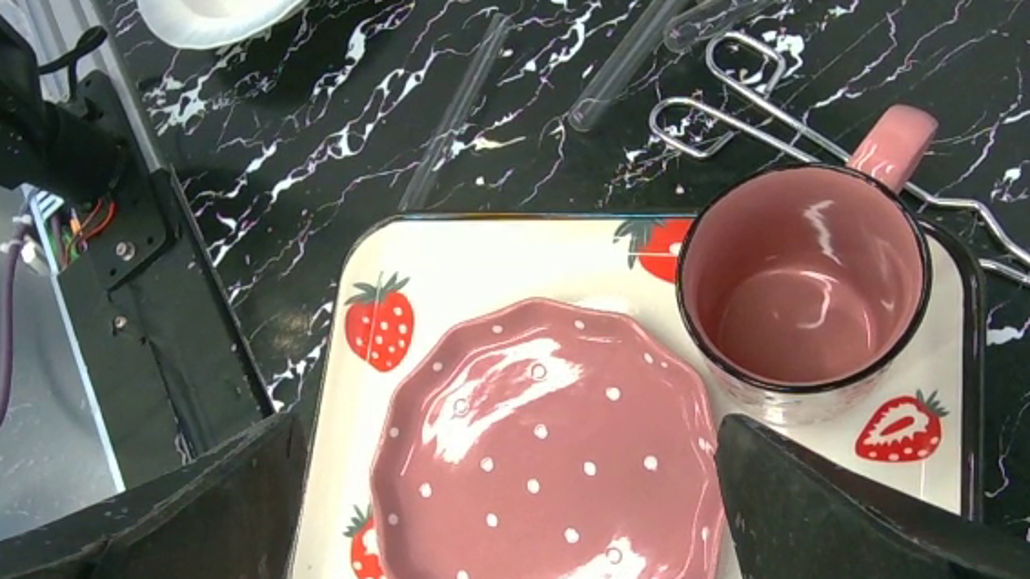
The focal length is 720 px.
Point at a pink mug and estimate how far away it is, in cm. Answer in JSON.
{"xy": [803, 279], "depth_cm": 35.9}
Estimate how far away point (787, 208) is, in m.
0.289
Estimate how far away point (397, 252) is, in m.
0.453
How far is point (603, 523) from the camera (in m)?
0.367
